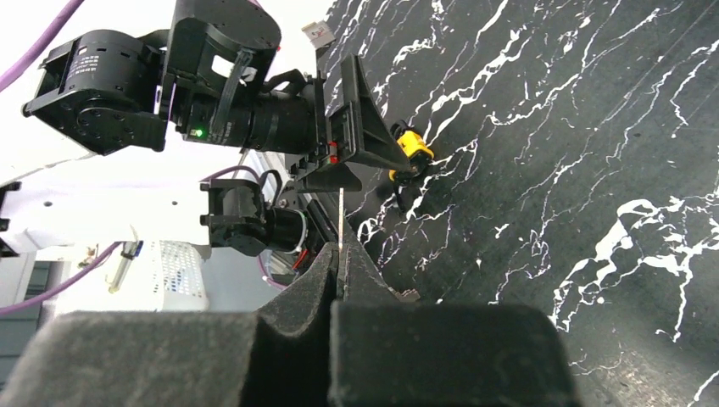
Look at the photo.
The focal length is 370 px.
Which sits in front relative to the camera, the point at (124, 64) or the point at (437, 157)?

The point at (124, 64).

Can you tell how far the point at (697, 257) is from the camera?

222mm.

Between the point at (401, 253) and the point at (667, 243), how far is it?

227mm.

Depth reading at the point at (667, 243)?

233mm.

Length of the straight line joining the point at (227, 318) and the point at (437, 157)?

373mm.

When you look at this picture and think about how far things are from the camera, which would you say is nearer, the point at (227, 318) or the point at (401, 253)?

The point at (227, 318).

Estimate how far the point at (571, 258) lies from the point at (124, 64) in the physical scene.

359mm.

